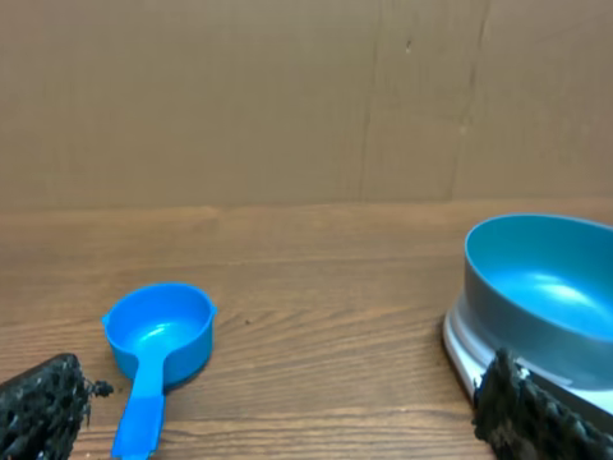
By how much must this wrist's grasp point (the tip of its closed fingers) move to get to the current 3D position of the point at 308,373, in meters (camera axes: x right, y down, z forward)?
(0.006, 0.087, 0.254)

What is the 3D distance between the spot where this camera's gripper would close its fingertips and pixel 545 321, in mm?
235

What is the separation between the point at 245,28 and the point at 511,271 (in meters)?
0.41

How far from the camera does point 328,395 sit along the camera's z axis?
1.087 ft

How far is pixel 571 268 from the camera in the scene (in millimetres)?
388

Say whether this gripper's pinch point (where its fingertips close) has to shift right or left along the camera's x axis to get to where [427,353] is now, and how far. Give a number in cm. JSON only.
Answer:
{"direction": "right", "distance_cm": 11.2}

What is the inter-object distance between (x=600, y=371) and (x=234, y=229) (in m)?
0.42

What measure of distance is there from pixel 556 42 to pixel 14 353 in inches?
28.94

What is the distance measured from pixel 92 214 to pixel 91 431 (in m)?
0.37

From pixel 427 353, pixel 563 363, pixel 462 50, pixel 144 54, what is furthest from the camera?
pixel 462 50

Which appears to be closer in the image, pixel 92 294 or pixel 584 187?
pixel 92 294

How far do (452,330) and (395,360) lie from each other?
58 millimetres

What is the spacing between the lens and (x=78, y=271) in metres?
0.46

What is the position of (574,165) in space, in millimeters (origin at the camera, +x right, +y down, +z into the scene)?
(422, -102, 667)

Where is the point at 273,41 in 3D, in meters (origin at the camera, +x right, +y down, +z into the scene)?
(-0.042, -0.241, 0.529)

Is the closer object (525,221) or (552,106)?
(525,221)

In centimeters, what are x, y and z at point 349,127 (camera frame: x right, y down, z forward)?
(6.0, -14.6, 59.3)

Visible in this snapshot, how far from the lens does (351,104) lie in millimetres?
578

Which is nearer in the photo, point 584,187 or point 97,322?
point 97,322

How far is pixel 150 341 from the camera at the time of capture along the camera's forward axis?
366 mm

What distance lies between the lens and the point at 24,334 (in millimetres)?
375

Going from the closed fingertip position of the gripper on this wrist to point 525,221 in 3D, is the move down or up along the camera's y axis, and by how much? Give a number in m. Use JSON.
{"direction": "up", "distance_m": 0.042}

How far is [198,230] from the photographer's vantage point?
0.55 m

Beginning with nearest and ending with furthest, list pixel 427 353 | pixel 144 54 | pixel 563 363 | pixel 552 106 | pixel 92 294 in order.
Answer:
pixel 563 363 → pixel 427 353 → pixel 92 294 → pixel 144 54 → pixel 552 106

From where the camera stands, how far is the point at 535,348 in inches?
11.22

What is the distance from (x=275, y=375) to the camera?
34.7 centimetres

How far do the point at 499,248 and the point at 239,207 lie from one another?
0.36m
